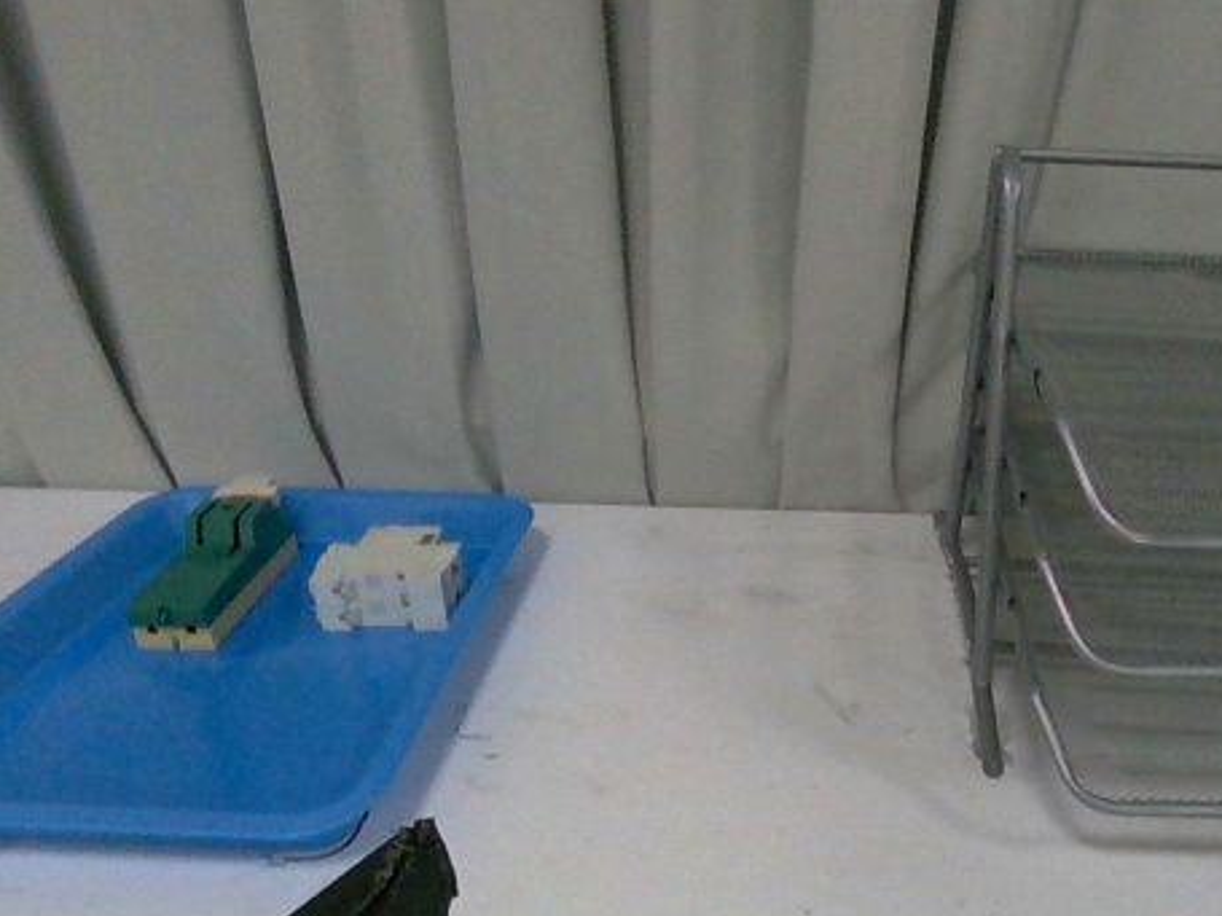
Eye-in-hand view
How far does the green-and-cream strip at 216,565 lie from the point of view of this shot in m? Digits only. Answer: 0.628
How far do you reckon the white block at 388,578 is from the green-and-cream strip at 216,565 in m? Digits only. Answer: 0.114
Can you estimate how wide the white block at 388,578 actually is in m? Digits only. Answer: 0.084
Find the distance between the white block at 388,578 and the camera. In m, please. Digits only. Answer: 0.603
